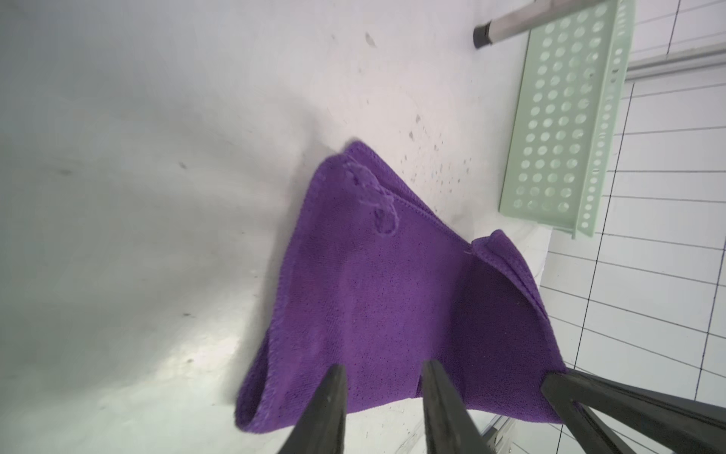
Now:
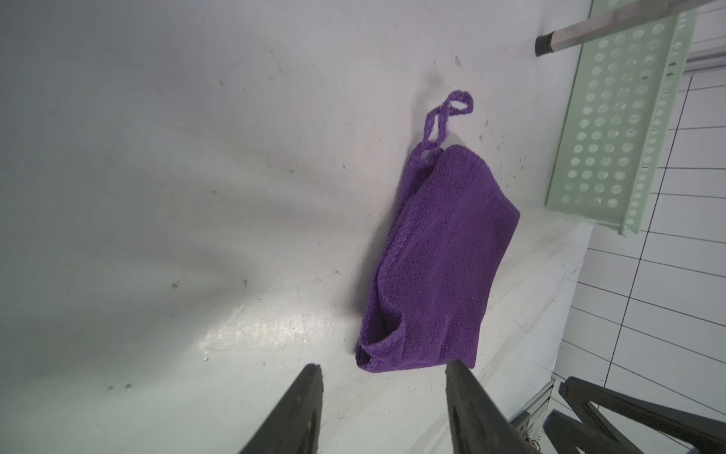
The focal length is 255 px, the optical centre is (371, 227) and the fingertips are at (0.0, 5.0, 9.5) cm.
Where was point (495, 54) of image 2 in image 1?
[422, 40]
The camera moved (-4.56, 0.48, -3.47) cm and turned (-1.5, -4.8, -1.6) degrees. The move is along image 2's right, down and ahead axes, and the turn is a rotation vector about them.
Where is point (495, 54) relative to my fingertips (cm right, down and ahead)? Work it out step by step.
In image 1: (422, 40)
Lens distortion: small
Corrected for the turn = (422, 40) rotated by (1.5, 4.8, 1.6) degrees = (451, 27)
Parallax in x = 451 - 495 = -44 px
Pixels from centre = 451 - 371 = 80 px
Depth = (focal length * move right - pixels from centre * move ahead) / parallax = (255 * (-4.56) - 80 * (-3.47)) / (-44) = (-1162.8 - (-277.6)) / (-44) = -885.2 / (-44) = 20.1 cm
Right of the camera ≈ 9.7 cm
Down from the camera ≈ -12.8 cm
From the fingertips = (right, down, depth) - fingertips = (9.7, -12.8, 20.1) - (0.0, 5.0, 9.5) = (9.7, -17.8, 10.6) cm
Would the fingertips close on that exact spot? no
